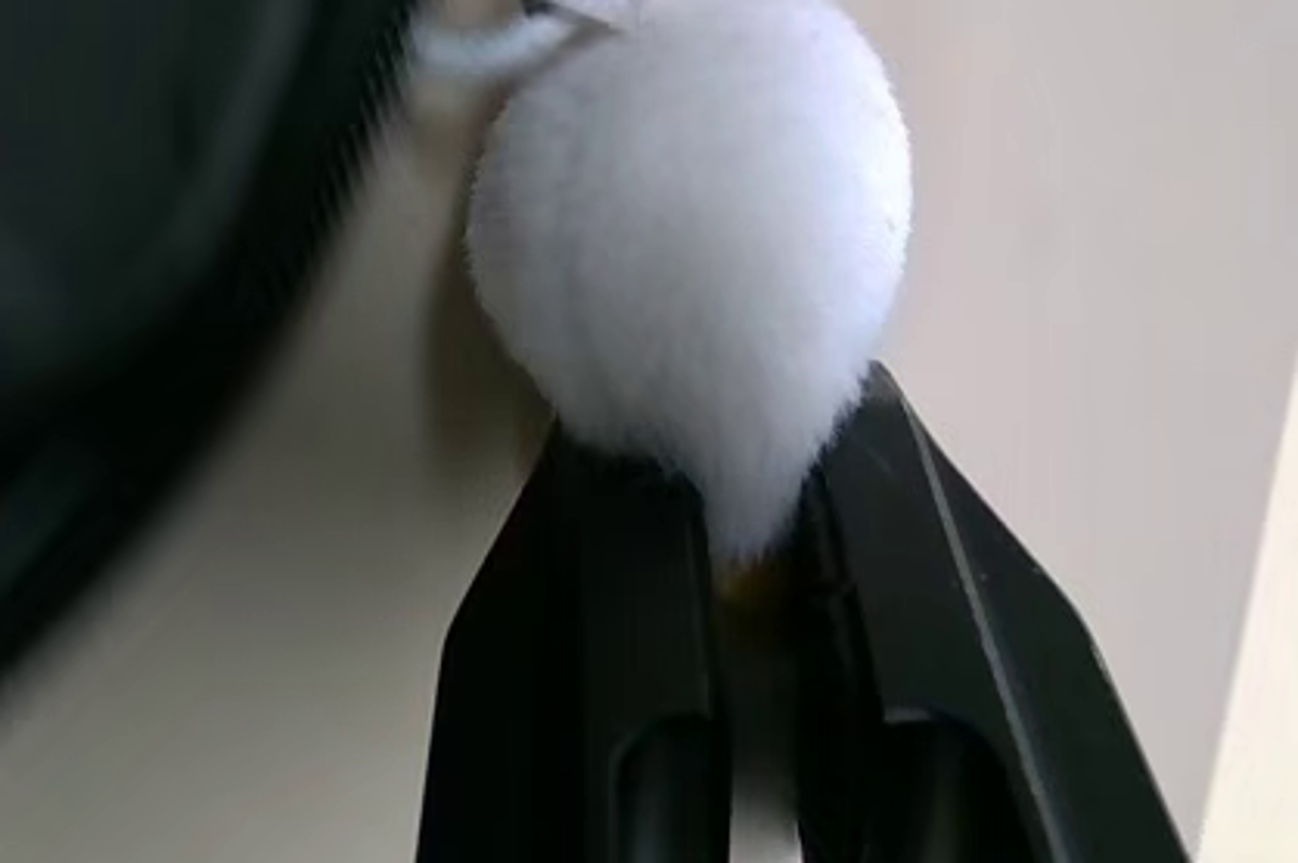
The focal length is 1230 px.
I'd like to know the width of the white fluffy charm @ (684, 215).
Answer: Around 2.8 cm.
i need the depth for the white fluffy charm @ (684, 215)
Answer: Around 7.0 cm.
